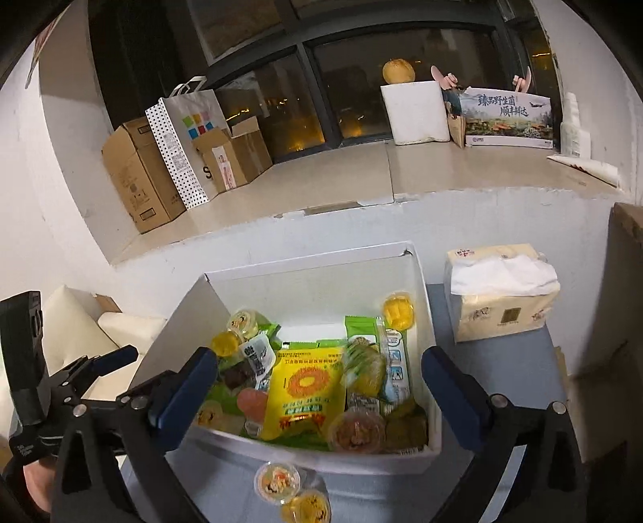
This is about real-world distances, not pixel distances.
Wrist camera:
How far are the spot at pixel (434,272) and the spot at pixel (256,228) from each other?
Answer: Approx. 12.2 inches.
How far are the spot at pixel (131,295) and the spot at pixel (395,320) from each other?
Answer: Approx. 35.0 inches.
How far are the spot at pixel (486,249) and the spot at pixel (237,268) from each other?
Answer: Approx. 12.6 inches.
